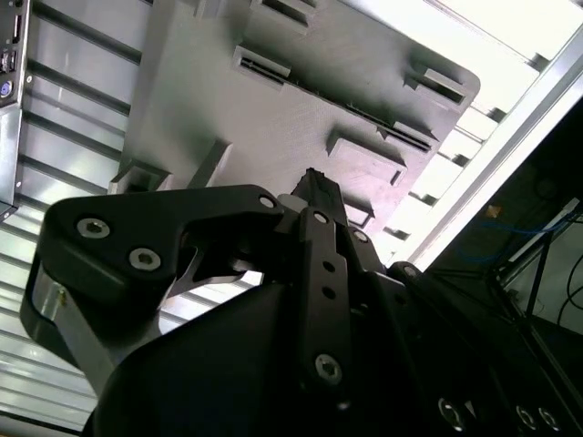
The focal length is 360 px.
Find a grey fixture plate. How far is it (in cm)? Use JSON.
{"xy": [341, 66], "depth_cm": 23.8}
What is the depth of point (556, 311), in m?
1.337
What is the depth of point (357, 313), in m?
0.097
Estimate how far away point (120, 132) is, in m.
0.274
